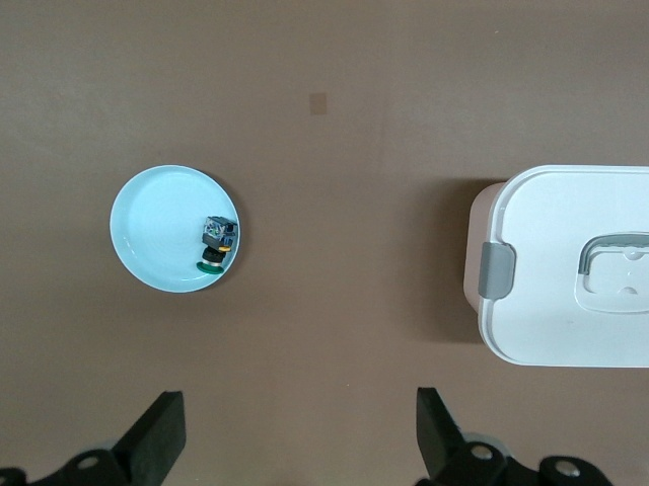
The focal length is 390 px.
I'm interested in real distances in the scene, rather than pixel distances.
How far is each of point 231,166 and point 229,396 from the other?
363mm

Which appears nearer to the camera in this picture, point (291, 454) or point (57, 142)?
point (57, 142)

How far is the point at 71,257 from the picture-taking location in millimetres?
583

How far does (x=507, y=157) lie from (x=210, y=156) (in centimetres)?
42.7

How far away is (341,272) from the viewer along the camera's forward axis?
1.948 ft

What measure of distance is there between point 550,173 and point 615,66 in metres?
0.27

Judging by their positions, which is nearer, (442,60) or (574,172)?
(574,172)

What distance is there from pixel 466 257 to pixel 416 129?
20.1cm

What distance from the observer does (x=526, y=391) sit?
0.64 m

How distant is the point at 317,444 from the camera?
2.129 ft

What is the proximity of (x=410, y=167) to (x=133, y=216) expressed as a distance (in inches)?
16.10

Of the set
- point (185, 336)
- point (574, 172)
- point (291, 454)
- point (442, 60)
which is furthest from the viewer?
point (291, 454)

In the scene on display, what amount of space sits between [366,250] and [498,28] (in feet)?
1.17

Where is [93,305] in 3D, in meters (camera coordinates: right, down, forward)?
(-0.358, 0.089, 0.597)

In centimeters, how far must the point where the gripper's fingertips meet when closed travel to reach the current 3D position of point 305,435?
54.3

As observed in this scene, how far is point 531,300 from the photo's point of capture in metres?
0.45

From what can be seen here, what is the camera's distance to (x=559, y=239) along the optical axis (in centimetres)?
43.4

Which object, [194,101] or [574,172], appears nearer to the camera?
[574,172]

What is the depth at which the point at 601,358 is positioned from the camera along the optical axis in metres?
0.46

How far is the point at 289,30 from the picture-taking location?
0.53m

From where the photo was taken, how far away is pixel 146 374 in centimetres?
62.0

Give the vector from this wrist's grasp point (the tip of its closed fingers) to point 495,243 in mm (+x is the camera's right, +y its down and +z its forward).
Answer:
(198, -66, 273)

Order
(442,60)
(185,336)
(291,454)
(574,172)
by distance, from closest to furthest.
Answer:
1. (574,172)
2. (442,60)
3. (185,336)
4. (291,454)

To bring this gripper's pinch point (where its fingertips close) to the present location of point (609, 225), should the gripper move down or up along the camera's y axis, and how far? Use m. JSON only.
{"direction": "up", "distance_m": 0.087}

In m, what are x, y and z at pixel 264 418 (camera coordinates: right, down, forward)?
(-0.104, 0.280, 0.638)

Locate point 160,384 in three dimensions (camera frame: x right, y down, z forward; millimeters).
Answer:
(-267, 219, 624)

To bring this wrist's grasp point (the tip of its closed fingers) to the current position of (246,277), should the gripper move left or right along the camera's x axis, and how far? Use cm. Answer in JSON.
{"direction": "left", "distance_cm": 11.1}
